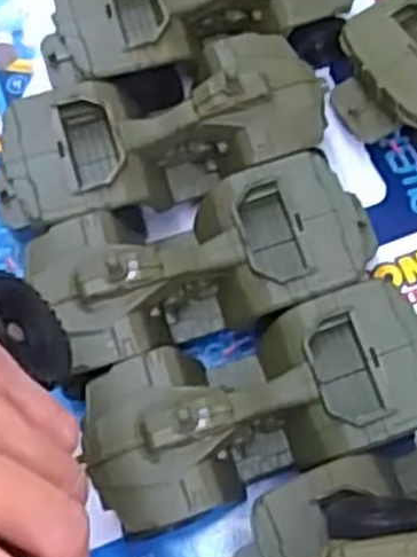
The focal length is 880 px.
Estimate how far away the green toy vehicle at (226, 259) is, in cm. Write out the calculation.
Opposite edges: (52, 305), (366, 214)
Actual span: about 17.8 cm
Apparent span = sqrt((366 - 52)^2 + (305 - 214)^2) = 327 px
Distance from the camera = focal length * actual span / apparent span = 880 * 17.8 / 327 = 47.9 cm
